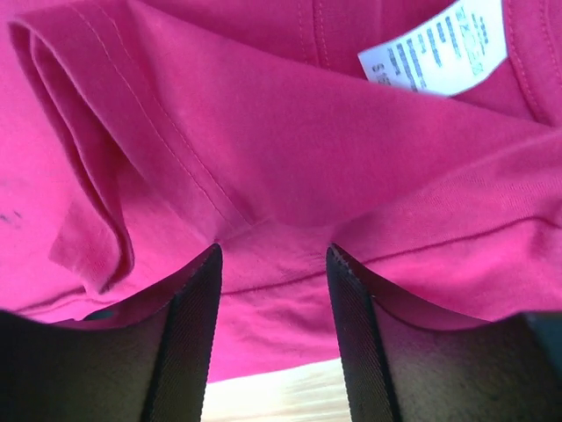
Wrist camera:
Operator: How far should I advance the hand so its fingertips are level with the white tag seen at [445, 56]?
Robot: The white tag seen at [445, 56]: 0.02 m.
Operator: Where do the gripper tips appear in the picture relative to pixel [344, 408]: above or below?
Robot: The gripper tips appear above pixel [344, 408] in the picture.
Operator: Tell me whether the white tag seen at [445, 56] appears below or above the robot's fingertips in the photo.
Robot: In the photo, the white tag seen at [445, 56] is above the robot's fingertips.
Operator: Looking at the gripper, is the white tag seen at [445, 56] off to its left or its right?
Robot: That's right.
